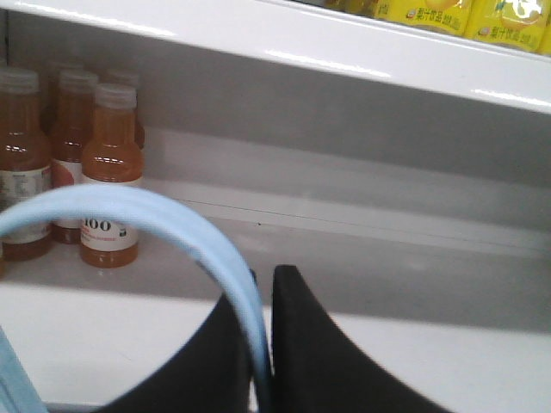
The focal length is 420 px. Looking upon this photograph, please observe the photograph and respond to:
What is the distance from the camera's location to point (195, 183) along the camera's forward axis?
629 millimetres

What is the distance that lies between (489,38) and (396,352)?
32.7 cm

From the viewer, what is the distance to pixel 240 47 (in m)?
0.21

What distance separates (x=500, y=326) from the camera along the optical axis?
536 millimetres

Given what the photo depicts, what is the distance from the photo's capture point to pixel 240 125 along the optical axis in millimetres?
601

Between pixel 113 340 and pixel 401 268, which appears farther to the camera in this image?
pixel 401 268

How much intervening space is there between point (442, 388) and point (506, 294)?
251 millimetres

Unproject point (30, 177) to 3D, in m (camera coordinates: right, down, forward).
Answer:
(-0.250, -0.010, 0.454)

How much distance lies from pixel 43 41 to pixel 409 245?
0.59 m

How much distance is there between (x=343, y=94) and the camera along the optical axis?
0.59 meters

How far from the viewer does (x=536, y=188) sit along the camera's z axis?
660 millimetres

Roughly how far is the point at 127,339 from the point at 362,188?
15.17 inches

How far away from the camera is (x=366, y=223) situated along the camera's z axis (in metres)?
0.66

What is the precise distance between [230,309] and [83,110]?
1.465 ft

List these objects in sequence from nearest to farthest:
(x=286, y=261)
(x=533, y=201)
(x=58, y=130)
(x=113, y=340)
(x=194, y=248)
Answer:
(x=194, y=248), (x=113, y=340), (x=58, y=130), (x=286, y=261), (x=533, y=201)

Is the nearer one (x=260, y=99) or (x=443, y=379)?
(x=443, y=379)

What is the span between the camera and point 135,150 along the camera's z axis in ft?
1.51

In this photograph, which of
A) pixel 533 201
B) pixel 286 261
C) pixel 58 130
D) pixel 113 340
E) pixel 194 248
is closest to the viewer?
pixel 194 248

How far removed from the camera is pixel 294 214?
65.0cm

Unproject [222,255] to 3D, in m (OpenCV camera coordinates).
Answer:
(-0.011, 0.016, 0.101)

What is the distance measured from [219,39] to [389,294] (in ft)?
1.43

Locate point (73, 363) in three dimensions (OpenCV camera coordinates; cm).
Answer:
(-16.4, 14.8, 36.3)

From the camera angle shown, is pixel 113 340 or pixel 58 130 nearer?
pixel 113 340
